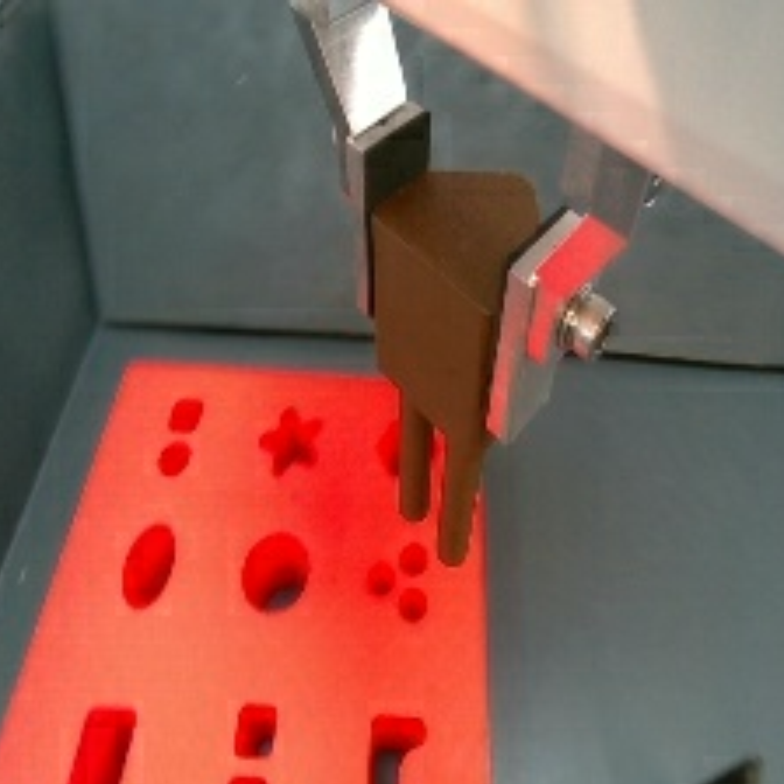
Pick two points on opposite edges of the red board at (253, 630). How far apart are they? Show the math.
Real span ≈ 22.8 cm
Opposite edges: (36, 630), (484, 630)
Apparent span = 484 - 36 = 448 px
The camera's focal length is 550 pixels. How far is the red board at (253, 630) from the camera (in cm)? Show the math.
Depth = focal length * real span / apparent span = 550 * 22.8 / 448 = 28.0 cm
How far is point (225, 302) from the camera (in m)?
0.429
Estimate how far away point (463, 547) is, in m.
0.186
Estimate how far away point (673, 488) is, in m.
0.388
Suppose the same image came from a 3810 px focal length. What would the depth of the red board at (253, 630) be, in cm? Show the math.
Depth = focal length * real span / apparent span = 3810 * 22.8 / 448 = 193.9 cm
